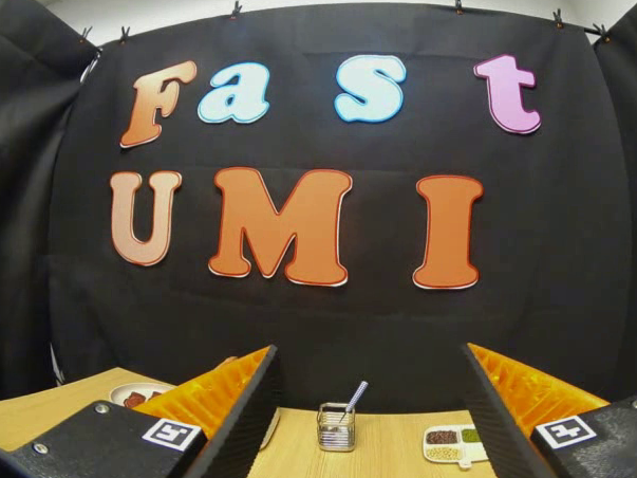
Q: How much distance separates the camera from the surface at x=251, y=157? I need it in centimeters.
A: about 88.0 cm
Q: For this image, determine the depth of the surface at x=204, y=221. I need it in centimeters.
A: about 89.2 cm
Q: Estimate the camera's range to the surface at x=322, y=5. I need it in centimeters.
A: about 93.7 cm
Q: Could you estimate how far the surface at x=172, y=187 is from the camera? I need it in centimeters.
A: about 92.9 cm
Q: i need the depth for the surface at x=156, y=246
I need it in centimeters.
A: about 93.1 cm
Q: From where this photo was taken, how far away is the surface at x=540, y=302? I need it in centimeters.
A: about 70.8 cm
